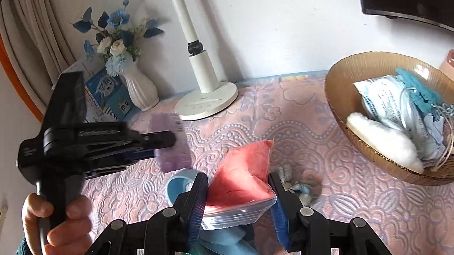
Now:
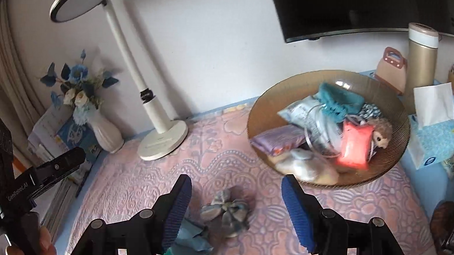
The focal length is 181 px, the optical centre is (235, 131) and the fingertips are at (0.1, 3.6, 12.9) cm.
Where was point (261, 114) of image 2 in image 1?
[335, 84]
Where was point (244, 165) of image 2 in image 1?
[309, 140]
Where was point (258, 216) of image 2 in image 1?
[323, 205]
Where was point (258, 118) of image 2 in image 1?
[333, 88]
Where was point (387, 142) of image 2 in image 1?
out of view
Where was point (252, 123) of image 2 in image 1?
[328, 92]
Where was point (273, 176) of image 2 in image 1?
[343, 159]
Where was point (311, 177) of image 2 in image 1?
[409, 158]
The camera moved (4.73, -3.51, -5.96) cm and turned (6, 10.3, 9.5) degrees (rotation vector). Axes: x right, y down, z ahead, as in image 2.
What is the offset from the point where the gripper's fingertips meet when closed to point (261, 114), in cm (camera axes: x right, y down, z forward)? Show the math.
Match in image 1: (335, 84)
Lens distortion: too large to triangulate
Depth by eye ≈ 31.8 cm
Right of the camera = (x - centre x) · depth / focal length = (261 - 235) · 31.8 / 181 = 4.6 cm
Down from the camera = (y - centre y) · depth / focal length = (114 - 131) · 31.8 / 181 = -3.0 cm
Offset = (right, down, depth) - fingertips = (4.6, -3.0, 31.8) - (0.1, 3.6, 12.9) = (4.5, -6.6, 18.9) cm
Is that point where the fingertips would close? no
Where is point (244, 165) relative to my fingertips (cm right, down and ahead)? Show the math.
Match in image 1: (309, 140)
Lens distortion: too large to triangulate
Depth by eye ≈ 31.8 cm
Right of the camera = (x - centre x) · depth / focal length = (244 - 235) · 31.8 / 181 = 1.6 cm
Down from the camera = (y - centre y) · depth / focal length = (165 - 131) · 31.8 / 181 = 6.0 cm
Offset = (right, down, depth) - fingertips = (1.6, 6.0, 31.8) - (0.1, 3.6, 12.9) = (1.5, 2.4, 18.9) cm
Is that point where the fingertips would close? no
